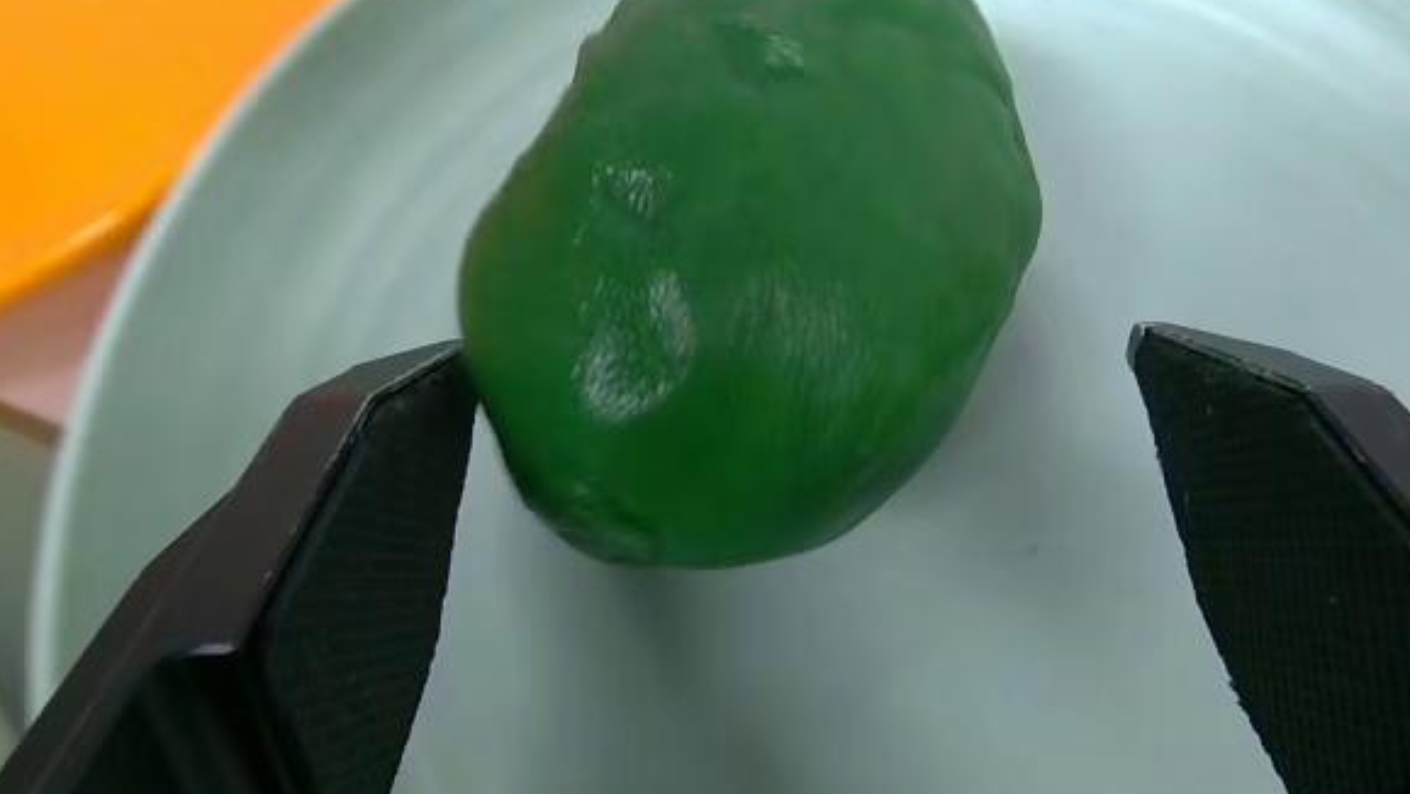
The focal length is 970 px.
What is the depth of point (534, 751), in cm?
10.7
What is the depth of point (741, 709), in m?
0.109
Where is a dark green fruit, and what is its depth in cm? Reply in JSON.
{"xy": [751, 244], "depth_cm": 7.9}
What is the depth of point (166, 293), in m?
0.120
